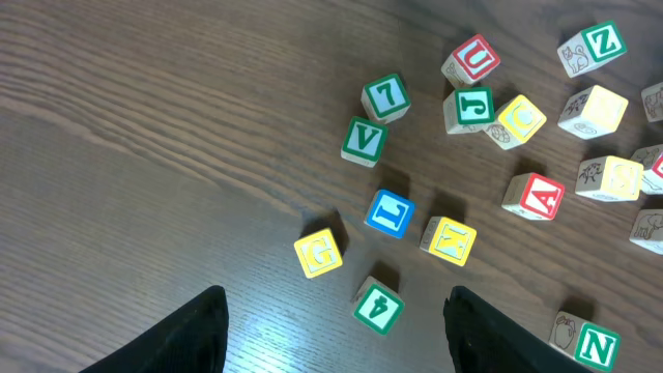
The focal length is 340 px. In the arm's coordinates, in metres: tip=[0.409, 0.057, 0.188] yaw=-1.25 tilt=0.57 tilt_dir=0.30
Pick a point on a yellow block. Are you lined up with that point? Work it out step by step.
Yellow block: at (318, 254)
Where the gripper would land: (328, 255)
Gap right in the picture ≈ -0.008 m
Gap up in the picture ≈ 0.001 m
Picture right, in the arm's axes = (cos(yaw), sin(yaw)) = (cos(-1.25), sin(-1.25)) = (0.315, -0.949)
Picture up, in the arm's axes = (-sin(yaw), cos(yaw)) = (0.949, 0.315)
Move = gap right × picture right + gap up × picture up = -0.008 × (0.315, -0.949) + 0.001 × (0.949, 0.315) = (-0.002, 0.008) m
New position = tip + move = (0.409, 0.057) + (-0.002, 0.008) = (0.407, 0.065) m
Length of the move = √((-0.002)² + 0.008²) = 0.008 m
Lined up (within 0.02 m)? 0.008 < 0.02, so yes
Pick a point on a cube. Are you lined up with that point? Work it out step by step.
Cube: at (597, 46)
Where the gripper would land: (328, 255)
Gap right in the picture ≈ 0.217 m
Gap up in the picture ≈ 0.170 m
Picture right, in the arm's axes = (cos(yaw), sin(yaw)) = (cos(-1.25), sin(-1.25)) = (0.315, -0.949)
Picture up, in the arm's axes = (-sin(yaw), cos(yaw)) = (0.949, 0.315)
Move = gap right × picture right + gap up × picture up = 0.217 × (0.315, -0.949) + 0.170 × (0.949, 0.315) = (0.230, -0.152) m
New position = tip + move = (0.409, 0.057) + (0.230, -0.152) = (0.639, -0.095) m
Length of the move = √(0.230² + (-0.152)²) = 0.276 m
Lined up (within 0.02 m)? 0.276 ≥ 0.02, so no
